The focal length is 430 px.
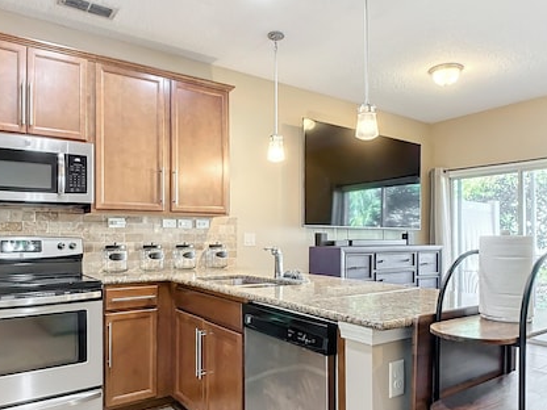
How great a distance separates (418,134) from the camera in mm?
5621

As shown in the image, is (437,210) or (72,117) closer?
(72,117)

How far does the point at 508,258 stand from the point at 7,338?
2.50m

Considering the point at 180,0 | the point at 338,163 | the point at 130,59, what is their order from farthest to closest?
the point at 338,163 > the point at 130,59 > the point at 180,0

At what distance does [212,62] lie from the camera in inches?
150

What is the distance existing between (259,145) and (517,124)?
9.71 ft

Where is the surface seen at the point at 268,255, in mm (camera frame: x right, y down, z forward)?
(-42, 499, 4099)

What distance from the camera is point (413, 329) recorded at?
147 centimetres

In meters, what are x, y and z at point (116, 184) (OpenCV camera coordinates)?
(-1.11, -0.14, 3.04)

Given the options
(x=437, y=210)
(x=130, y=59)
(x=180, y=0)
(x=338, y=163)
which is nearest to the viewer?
(x=180, y=0)

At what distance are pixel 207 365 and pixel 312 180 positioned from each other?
92.4 inches

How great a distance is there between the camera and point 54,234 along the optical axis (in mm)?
3028

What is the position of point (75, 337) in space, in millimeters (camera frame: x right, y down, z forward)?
(-1192, 801, 2530)

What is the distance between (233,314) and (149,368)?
41.3 inches

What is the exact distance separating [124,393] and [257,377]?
1249mm

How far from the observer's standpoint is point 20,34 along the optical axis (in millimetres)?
2985

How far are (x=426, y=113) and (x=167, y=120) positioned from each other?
11.2 feet

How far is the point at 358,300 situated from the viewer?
73.8 inches

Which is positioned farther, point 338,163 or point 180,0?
point 338,163

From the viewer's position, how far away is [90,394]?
253 cm

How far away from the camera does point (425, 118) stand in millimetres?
5546

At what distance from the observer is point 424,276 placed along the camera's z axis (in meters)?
4.60
